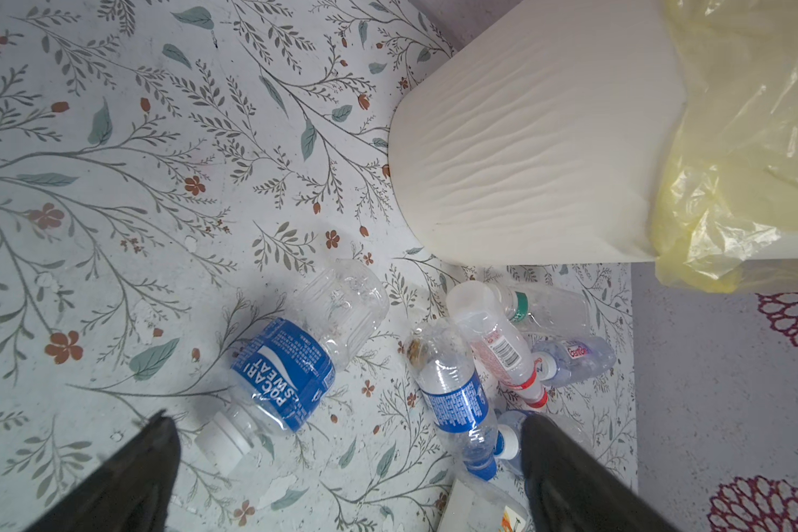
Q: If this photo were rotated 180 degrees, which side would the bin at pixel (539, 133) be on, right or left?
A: Left
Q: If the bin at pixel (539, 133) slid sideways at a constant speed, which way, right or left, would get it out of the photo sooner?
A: Right
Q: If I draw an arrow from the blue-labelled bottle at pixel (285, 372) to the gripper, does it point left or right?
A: Right
